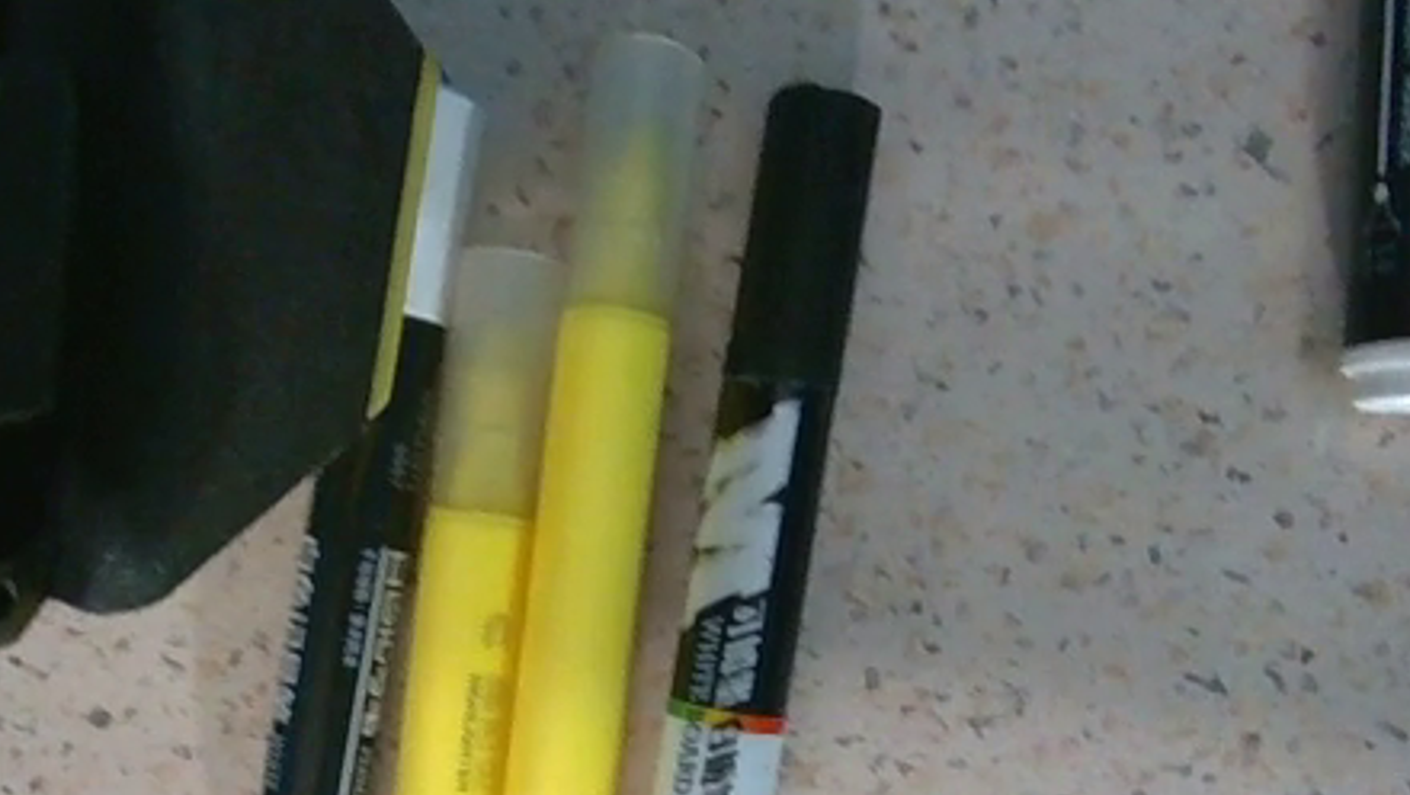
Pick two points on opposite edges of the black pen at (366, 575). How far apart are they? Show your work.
Real size ≈ 1.5 cm
Endpoints: (300, 563), (404, 583)
Size in pixels = sqrt((404 - 300)^2 + (583 - 563)^2) = 106 px
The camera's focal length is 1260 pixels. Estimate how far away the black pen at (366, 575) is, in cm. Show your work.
Distance from the camera = focal length * real size / size in pixels = 1260 * 1.5 / 106 = 17.8 cm
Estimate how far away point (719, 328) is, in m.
0.174
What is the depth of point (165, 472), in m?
0.098
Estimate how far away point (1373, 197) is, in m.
0.144
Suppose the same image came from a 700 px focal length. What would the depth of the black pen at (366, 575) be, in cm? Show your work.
Distance from the camera = focal length * real size / size in pixels = 700 * 1.5 / 106 = 9.9 cm
